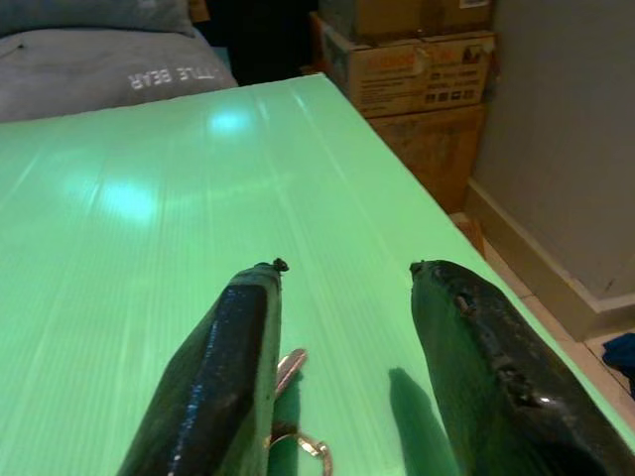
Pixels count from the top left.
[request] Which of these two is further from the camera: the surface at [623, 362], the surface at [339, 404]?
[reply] The surface at [623, 362]
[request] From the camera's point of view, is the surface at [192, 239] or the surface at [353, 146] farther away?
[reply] The surface at [353, 146]
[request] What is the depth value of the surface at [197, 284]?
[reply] Roughly 18.6cm
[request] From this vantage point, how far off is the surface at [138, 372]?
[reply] Roughly 15.1cm
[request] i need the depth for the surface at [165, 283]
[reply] Roughly 18.8cm
